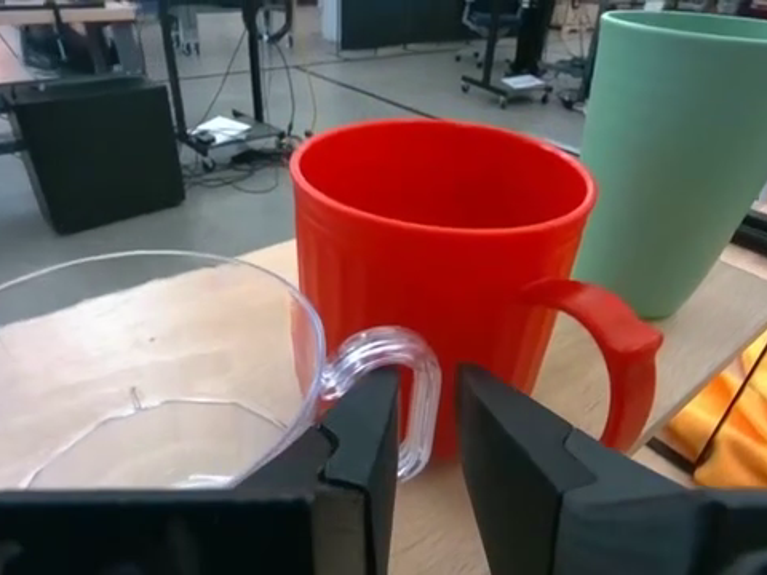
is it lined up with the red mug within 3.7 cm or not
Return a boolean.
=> true
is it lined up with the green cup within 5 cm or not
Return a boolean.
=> false
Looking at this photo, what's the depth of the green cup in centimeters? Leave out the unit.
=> 19.4
